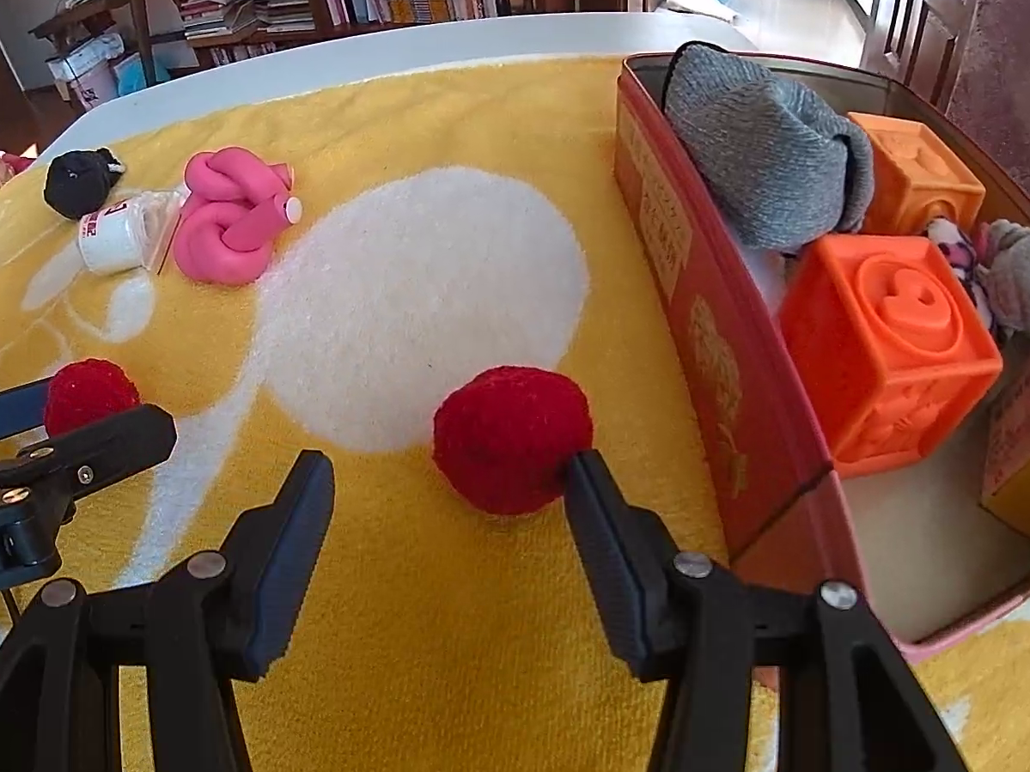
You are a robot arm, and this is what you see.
> Does the red pompom @ (508, 431) stay within the width that fits between gripper fingers opened to 1.7cm?
nope
> For a robot that picked up the red pompom @ (508, 431), which way would it carry it to reach the pink knotted tube @ (240, 183), left or right in the frame?
left
> Where the red box @ (789, 513) is the reference, is the pink knotted tube @ (240, 183) right or left of it in the photo?
left
> For moving the red box @ (789, 513) to the pink knotted tube @ (240, 183), state the direction in the image: up or down.
up
> Tell me whether the pink knotted tube @ (240, 183) has to head closer to the camera or farther from the camera to reach the red box @ (789, 513).
closer
> If someone dragged the red pompom @ (508, 431) to the pink knotted tube @ (240, 183), would that drag bring the object closer to the camera or farther from it?
farther
